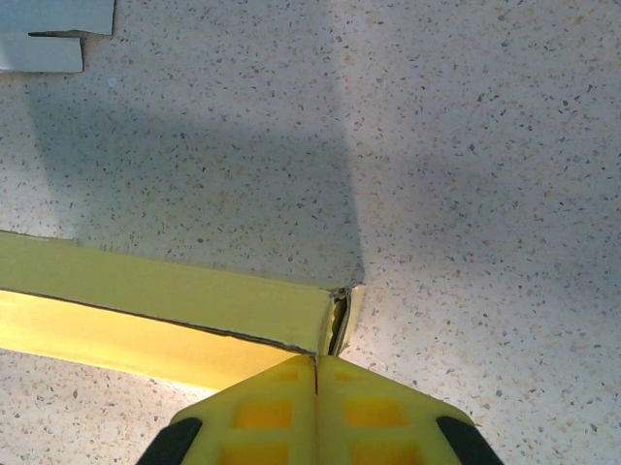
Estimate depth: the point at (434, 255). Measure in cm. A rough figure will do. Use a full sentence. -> Relative to the camera, the point at (434, 255) sits at a depth of 23 cm.
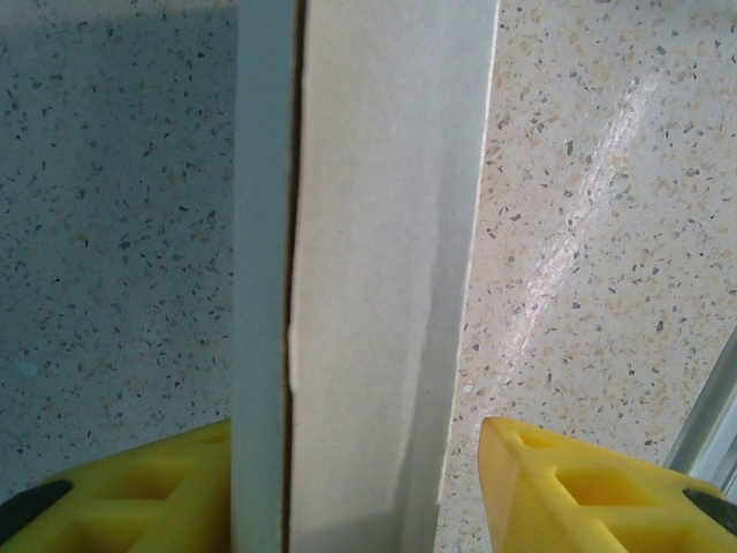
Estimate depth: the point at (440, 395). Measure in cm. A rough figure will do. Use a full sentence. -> Relative to the camera, the point at (440, 395) sits at a depth of 6 cm.
